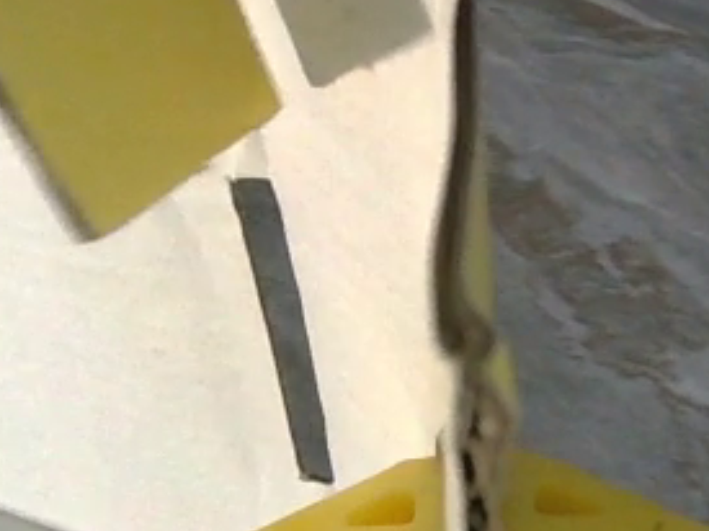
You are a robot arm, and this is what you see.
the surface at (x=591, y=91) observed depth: 38.1 centimeters
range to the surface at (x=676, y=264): 35.9 centimeters
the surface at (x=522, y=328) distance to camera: 35.3 centimeters
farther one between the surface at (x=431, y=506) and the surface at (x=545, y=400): the surface at (x=545, y=400)
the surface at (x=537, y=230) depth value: 36.4 centimeters
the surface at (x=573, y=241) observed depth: 36.2 centimeters
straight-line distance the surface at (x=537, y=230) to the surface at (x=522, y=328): 3.7 centimeters
